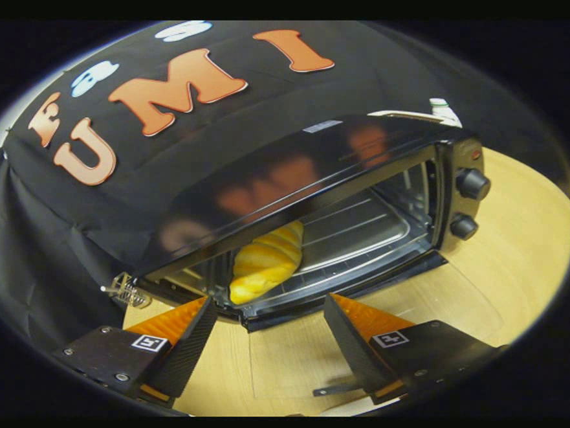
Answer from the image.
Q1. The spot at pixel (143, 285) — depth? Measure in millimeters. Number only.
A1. 170

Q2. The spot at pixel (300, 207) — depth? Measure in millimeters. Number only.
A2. 149

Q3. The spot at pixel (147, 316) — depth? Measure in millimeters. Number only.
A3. 370

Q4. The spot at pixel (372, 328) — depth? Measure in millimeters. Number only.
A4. 87

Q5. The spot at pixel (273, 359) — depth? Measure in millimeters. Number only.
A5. 201

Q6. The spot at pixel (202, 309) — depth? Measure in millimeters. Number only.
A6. 116

